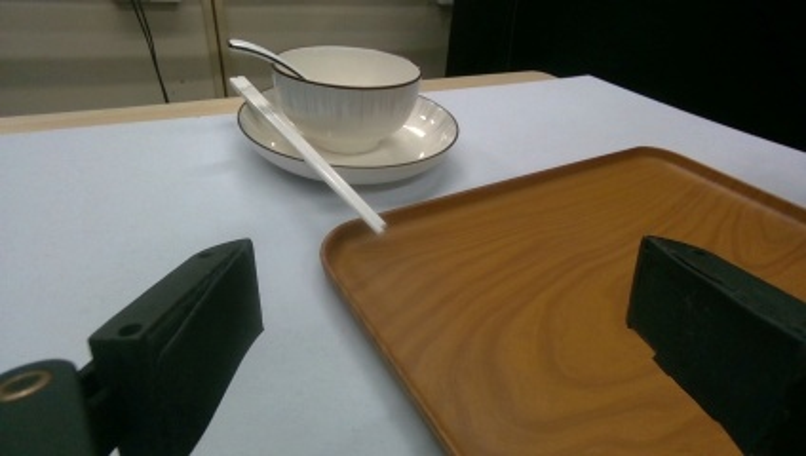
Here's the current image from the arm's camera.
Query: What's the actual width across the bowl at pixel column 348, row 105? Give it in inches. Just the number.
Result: 4.0
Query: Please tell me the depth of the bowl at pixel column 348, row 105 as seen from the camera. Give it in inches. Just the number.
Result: 11.2
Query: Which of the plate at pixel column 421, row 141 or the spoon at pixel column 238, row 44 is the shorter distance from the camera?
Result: spoon
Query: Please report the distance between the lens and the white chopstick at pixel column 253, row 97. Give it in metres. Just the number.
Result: 0.340
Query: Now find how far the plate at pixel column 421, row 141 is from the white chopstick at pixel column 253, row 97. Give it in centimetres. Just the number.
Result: 14.6
